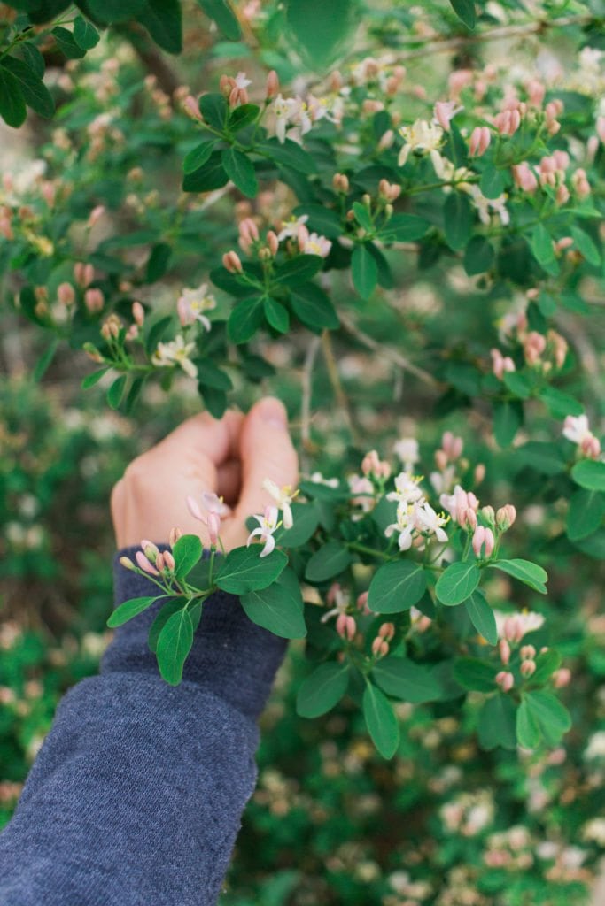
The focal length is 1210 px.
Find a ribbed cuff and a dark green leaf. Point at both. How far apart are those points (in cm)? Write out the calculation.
Ribbed cuff: pixel (213, 648), depth ≈ 61.1 cm
Dark green leaf: pixel (396, 587), depth ≈ 55.0 cm
Offset across the image ≈ 9.6 cm
Depth offset = 61.1 − 55.0 = 6.1 cm
Total distance = √(offset across the image² + depth offset²) = √(9.6² + 6.1²) = 11.4 cm
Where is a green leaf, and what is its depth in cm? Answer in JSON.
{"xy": [380, 720], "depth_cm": 57.7}
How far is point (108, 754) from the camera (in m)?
0.562
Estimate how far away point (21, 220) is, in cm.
70.1
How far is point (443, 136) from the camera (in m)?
0.637
